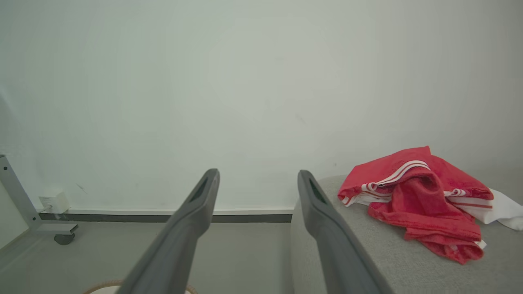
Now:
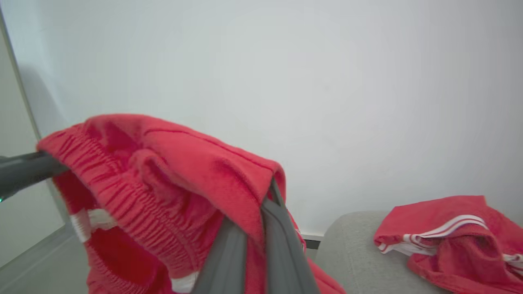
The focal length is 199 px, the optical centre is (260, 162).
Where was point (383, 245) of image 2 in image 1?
[346, 198]
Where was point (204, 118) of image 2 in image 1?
[170, 101]
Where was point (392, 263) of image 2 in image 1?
[355, 213]
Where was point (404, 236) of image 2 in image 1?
[362, 186]
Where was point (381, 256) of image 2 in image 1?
[345, 209]
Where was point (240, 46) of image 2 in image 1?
[200, 23]
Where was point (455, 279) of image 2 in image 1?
[406, 215]
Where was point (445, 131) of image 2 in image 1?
[398, 101]
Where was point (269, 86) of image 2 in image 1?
[233, 64]
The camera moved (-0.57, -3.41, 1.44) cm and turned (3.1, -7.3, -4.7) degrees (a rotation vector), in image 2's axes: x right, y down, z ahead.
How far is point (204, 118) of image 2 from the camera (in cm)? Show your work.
Same point in image 1: (170, 101)
Lens distortion: small
Without the rotation = (170, 101) rotated by (-3.1, 7.3, 4.7) degrees = (205, 109)
Parallax in y = 109 - 118 = -9 px, too small to triangulate
Depth: about 67.3 cm
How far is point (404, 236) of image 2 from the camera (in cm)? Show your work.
Same point in image 1: (362, 186)
Lens distortion: small
Without the rotation = (362, 186) rotated by (-3.1, 7.3, 4.7) degrees = (395, 209)
Parallax in y = 209 - 236 = -27 px
Pixels from centre = 209 - 162 = 47 px
Depth = (focal length * move down - pixels from centre * move ahead) / parallax = (199 * (-3.41) - 47 * 1.44) / (-27) = (-678.59 - 67.68) / (-27) = -746.27 / (-27) = 27.6 cm
